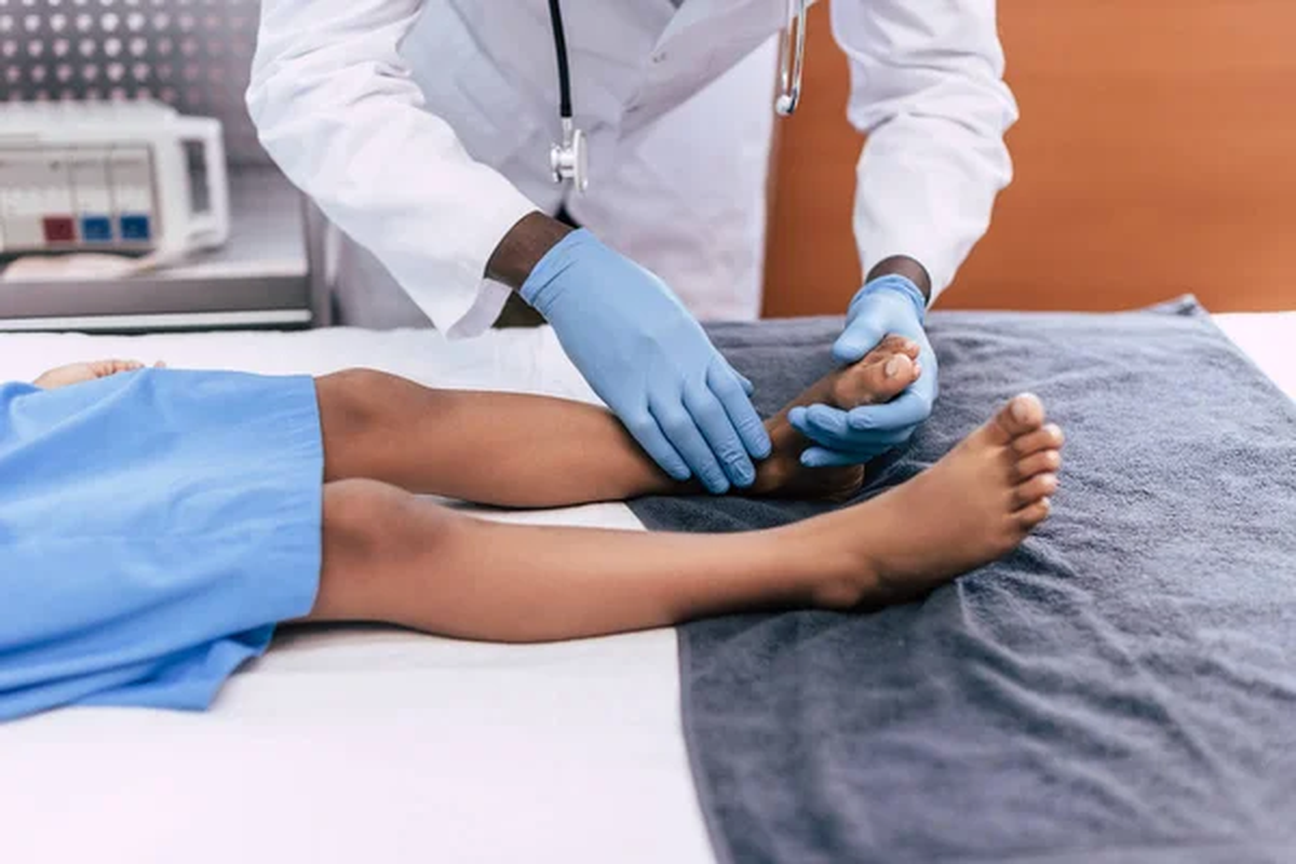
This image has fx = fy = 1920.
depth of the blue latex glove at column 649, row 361 1186 millimeters.
